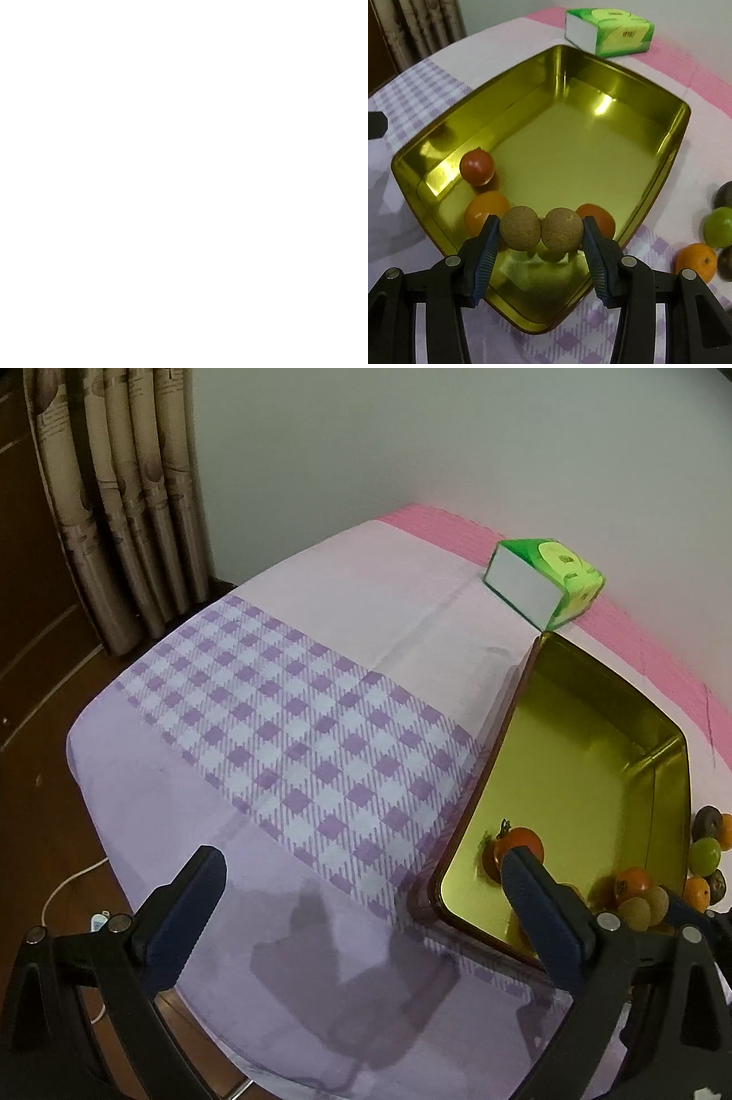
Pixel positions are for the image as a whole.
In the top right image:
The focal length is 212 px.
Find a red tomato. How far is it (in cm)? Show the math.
Position in the image: (476, 166)
Edge pixels: (464, 180), (490, 154)
Size in the image = sqrt((490 - 464)^2 + (180 - 154)^2) = 37 px
Actual size ≈ 3.0 cm
Depth = focal length * actual size / size in the image = 212 * 3.0 / 37 = 17.2 cm
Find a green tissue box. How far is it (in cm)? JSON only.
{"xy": [610, 31], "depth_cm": 25.8}
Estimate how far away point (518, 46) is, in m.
0.33
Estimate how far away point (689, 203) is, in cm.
16.5
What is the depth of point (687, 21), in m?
0.27
